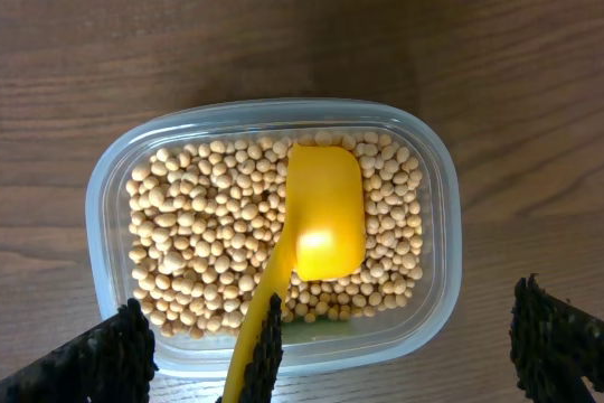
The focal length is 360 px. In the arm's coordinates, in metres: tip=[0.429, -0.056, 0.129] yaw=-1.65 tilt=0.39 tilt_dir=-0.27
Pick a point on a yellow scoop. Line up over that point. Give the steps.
Yellow scoop: pixel (320, 245)
Spot straight below the gripper: (310, 273)
Offset right in the image: about 0.004 m
Offset up in the image: about 0.012 m
Image right, in the arm's axes = (cos(yaw), sin(yaw)) = (cos(-1.65), sin(-1.65)) = (-0.079, -0.997)
Image up, in the arm's axes = (-sin(yaw), cos(yaw)) = (0.997, -0.079)
Move = offset right * image right + offset up * image up = 0.004 * (-0.079, -0.997) + 0.012 * (0.997, -0.079) = (0.012, -0.005) m
Goal = tip + move = (0.429, -0.056) + (0.012, -0.005) = (0.441, -0.061) m
Length of the move = sqrt(0.012^2 + (-0.005)^2) = 0.013 m
Lined up to begin with (within 0.02 m)? 0.013 < 0.02, so yes
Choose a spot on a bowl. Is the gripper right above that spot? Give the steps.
Bowl: pixel (328, 346)
Spot straight below the gripper: (310, 273)
Offset right in the image: about 0.009 m
Offset up in the image: about -0.036 m
Image right, in the arm's axes = (cos(yaw), sin(yaw)) = (cos(-1.65), sin(-1.65)) = (-0.079, -0.997)
Image up, in the arm's axes = (-sin(yaw), cos(yaw)) = (0.997, -0.079)
Move = offset right * image right + offset up * image up = 0.009 * (-0.079, -0.997) + (-0.036) * (0.997, -0.079) = (-0.037, -0.006) m
Goal = tip + move = (0.429, -0.056) + (-0.037, -0.006) = (0.392, -0.062) m
Length of the move = sqrt((-0.037)^2 + (-0.006)^2) = 0.037 m
Lined up (within 0.02 m)? 0.037 >= 0.02, so no
